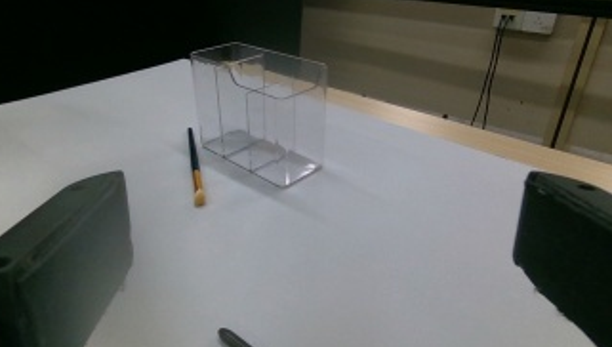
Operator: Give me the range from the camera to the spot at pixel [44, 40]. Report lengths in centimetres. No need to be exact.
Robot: Roughly 82 cm.
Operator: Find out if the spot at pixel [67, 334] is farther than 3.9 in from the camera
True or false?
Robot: False
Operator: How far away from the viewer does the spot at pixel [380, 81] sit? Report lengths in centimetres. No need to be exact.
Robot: It's roughly 163 cm from the lens.
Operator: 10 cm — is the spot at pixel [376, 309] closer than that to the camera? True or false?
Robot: False
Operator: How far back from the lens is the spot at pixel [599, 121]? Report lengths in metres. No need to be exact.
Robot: The depth is 1.33 m.
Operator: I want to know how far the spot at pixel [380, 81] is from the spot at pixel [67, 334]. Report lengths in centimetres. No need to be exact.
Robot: Roughly 165 cm in a straight line.
